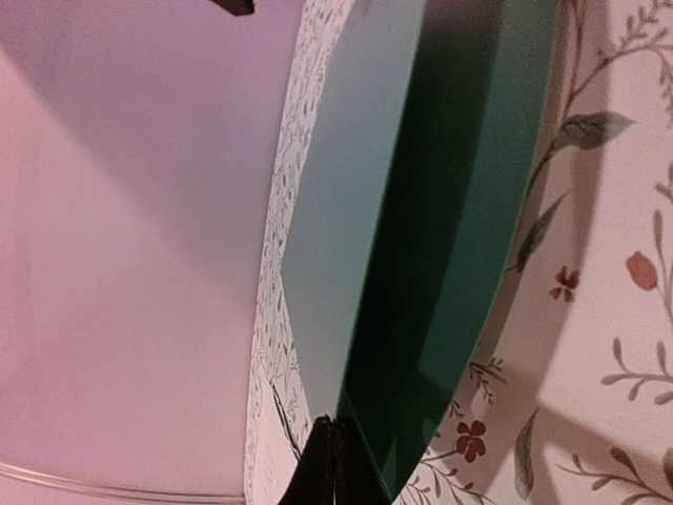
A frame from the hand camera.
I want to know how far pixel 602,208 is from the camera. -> ~8.0 centimeters.
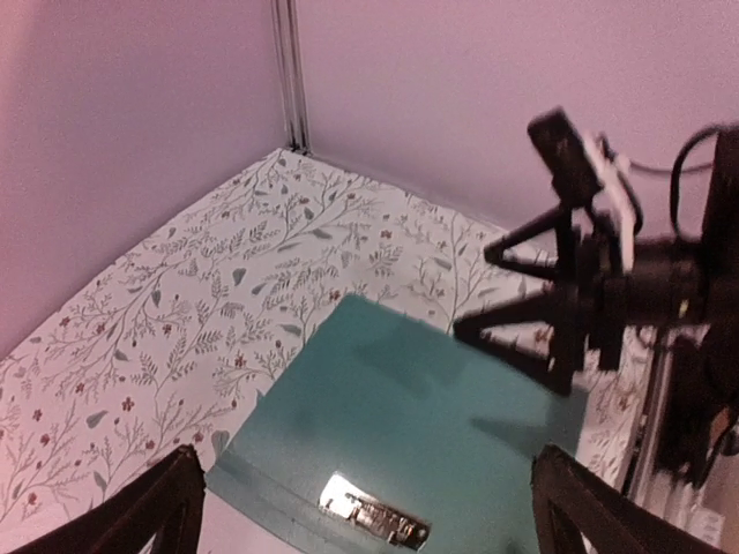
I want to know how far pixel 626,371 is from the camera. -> ~38.3 centimeters.
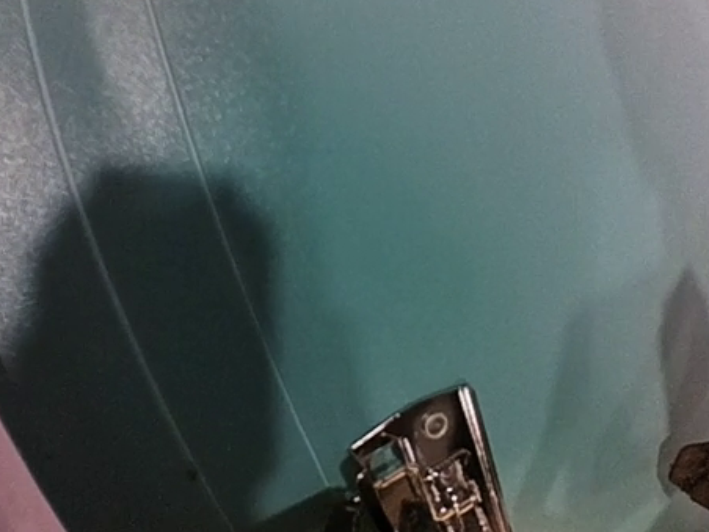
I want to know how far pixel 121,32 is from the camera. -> ~7.6 centimeters.
